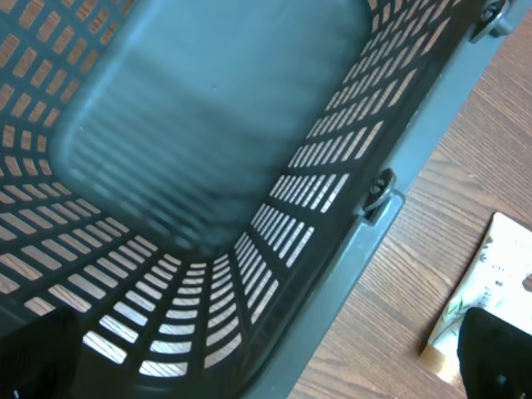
Counting only the direction the gripper points, the basket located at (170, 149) is ahead of the jaw tips by 12.9 inches.
Lining my fingers up with the basket takes a sideways move of 4.3 inches to the left.
